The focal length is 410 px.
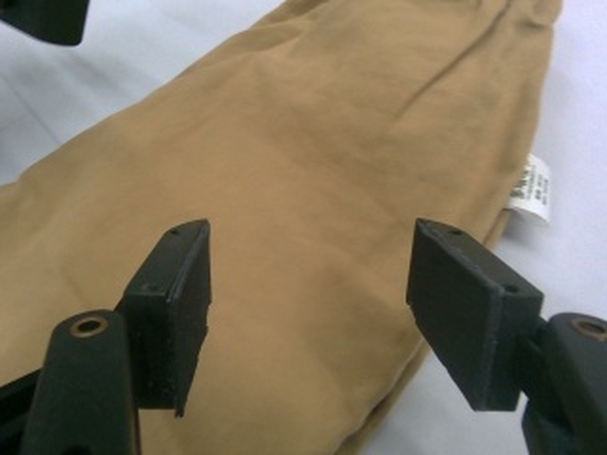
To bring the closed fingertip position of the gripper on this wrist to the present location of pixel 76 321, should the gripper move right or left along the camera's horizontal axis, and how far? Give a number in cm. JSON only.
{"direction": "left", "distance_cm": 3.6}

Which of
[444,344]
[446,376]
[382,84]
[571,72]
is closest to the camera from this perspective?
[444,344]

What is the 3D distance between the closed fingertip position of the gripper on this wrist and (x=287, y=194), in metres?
0.051

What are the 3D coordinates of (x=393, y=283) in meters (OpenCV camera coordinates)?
(0.030, 0.019, 0.140)

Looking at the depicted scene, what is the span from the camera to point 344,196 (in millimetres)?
153

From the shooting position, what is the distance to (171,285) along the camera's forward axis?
6.9cm

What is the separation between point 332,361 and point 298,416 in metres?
0.019

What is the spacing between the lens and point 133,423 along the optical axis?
0.048 meters

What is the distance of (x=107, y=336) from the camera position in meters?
0.060

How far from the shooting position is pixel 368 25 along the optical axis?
16.8 centimetres

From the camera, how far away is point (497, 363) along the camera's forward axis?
0.238ft

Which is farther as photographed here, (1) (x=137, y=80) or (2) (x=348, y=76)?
(1) (x=137, y=80)

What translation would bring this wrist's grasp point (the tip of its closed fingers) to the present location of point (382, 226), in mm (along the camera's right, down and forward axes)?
(27, -7, 35)

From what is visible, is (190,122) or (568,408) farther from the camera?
(190,122)

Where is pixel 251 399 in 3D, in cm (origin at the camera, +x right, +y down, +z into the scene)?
(-1.7, 5.4, 12.9)

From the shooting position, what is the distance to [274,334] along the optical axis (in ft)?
0.448

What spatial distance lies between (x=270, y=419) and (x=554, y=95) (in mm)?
184

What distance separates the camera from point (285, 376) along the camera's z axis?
130 millimetres

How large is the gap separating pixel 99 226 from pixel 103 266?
17 millimetres

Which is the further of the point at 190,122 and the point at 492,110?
the point at 190,122

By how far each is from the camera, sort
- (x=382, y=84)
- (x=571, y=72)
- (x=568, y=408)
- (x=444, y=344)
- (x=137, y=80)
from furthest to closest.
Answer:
(x=137, y=80) > (x=571, y=72) > (x=382, y=84) > (x=444, y=344) > (x=568, y=408)

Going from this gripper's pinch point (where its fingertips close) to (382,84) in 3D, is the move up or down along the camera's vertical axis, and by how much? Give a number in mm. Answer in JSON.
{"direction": "up", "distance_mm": 60}

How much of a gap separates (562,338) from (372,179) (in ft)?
0.313

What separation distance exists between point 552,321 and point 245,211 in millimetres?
111

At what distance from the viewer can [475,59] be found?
156 millimetres

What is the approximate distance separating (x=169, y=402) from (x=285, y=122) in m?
0.125

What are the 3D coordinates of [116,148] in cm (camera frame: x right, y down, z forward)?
(-8.0, -3.4, 17.1)
